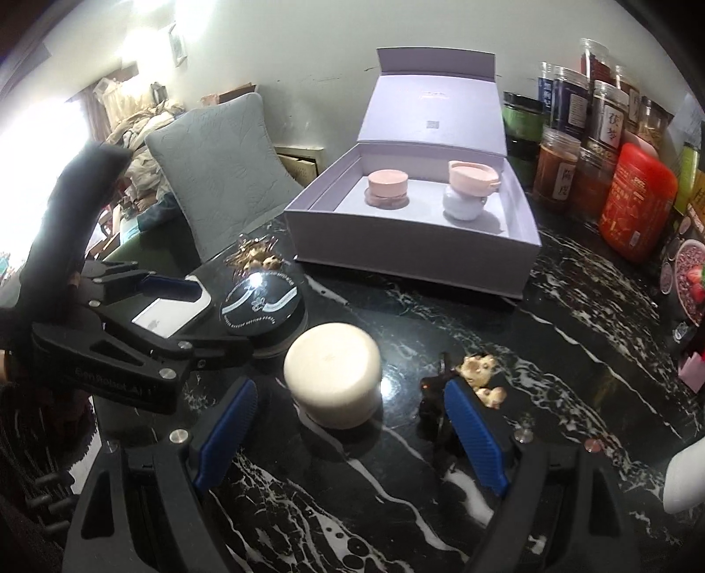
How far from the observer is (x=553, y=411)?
5.60 inches

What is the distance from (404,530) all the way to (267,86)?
4.161ft

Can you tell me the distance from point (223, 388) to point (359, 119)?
0.78 m

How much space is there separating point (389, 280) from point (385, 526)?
7.76 inches

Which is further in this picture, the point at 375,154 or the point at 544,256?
the point at 375,154

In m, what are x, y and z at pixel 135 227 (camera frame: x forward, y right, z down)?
(1.324, -1.428, -0.514)

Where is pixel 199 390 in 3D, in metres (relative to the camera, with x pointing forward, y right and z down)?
(0.188, -0.122, 0.069)

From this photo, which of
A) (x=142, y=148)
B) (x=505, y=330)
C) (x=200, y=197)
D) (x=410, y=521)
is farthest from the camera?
(x=142, y=148)

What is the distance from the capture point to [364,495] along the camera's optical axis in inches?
5.16

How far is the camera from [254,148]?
0.79 metres

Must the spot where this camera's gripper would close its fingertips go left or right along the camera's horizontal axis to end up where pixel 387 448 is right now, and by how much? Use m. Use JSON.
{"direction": "right", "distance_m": 0.022}

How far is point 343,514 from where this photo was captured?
124 millimetres

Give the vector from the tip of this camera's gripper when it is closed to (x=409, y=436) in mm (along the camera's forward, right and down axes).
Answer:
(24, 36, 46)

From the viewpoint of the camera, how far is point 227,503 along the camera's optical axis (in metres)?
0.13

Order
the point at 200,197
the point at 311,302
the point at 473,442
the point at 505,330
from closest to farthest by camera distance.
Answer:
the point at 473,442 < the point at 505,330 < the point at 311,302 < the point at 200,197

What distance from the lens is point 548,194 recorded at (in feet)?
0.97

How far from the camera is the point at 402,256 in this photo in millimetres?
229

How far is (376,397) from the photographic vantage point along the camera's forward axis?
5.94 inches

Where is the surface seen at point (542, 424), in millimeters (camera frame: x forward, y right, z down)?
(139, 133, 82)

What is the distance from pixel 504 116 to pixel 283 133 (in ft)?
2.98

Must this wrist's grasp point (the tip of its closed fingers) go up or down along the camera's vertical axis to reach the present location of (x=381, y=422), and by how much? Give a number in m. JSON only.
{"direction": "down", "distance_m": 0.039}

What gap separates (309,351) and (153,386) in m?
0.08

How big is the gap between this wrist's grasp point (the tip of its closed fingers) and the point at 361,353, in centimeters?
1.6

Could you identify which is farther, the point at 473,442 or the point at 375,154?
the point at 375,154

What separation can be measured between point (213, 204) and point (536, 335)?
2.831 ft

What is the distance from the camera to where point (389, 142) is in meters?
0.35

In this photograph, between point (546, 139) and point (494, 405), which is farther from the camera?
point (546, 139)
